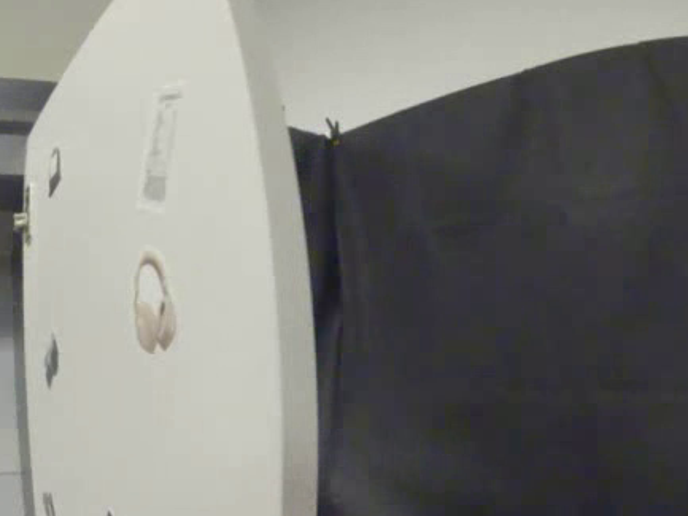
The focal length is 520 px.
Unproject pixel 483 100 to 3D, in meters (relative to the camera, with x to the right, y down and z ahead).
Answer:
(0.310, -0.376, 1.008)

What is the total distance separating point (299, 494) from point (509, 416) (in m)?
0.827

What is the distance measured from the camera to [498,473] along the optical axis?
0.851 m

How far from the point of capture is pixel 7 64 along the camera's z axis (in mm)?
1073

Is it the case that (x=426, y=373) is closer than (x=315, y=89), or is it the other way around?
(x=426, y=373)

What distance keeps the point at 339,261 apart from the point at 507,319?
0.440 m

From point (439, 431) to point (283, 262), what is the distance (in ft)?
2.948

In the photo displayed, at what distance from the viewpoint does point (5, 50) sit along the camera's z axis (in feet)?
3.550

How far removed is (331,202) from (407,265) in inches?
11.13

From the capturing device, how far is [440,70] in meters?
1.123

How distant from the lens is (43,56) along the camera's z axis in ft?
3.778

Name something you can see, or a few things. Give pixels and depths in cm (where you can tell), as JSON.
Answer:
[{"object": "dark cloth wall", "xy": [587, 351], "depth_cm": 81.0}, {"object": "white cabinet door", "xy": [166, 431]}]

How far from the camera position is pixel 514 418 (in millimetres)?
862

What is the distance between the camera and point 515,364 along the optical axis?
0.887 metres

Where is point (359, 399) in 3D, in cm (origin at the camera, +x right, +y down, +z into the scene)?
(4.2, 34.0, 109.0)

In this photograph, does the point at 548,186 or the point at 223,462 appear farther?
the point at 548,186

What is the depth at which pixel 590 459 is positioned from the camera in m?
0.755

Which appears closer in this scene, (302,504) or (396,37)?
(302,504)
